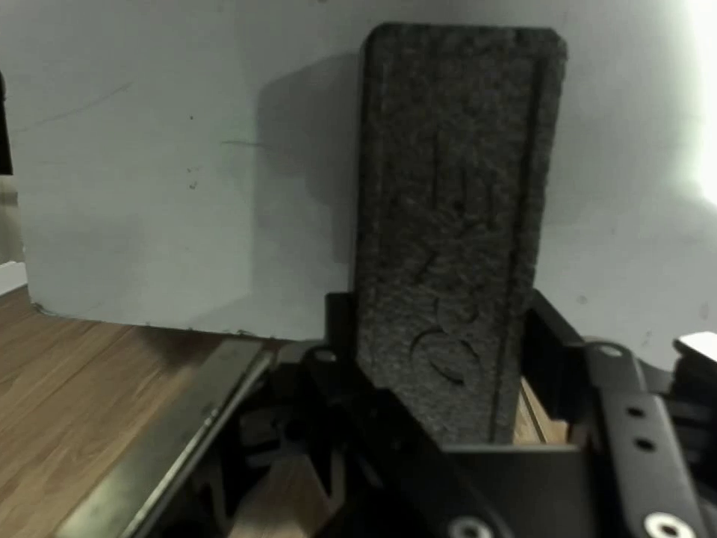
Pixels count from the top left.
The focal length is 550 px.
the duster at (453, 187) range from camera:
5.9 in
the small white table at (125, 225) z distance from camera:
8.0 in
pixel (86, 66) vs pixel (491, 324) nearer:
pixel (491, 324)
pixel (426, 104) depth value:
5.7 in
est. distance the small white table at (125, 225) to pixel (529, 477):
6.7 in
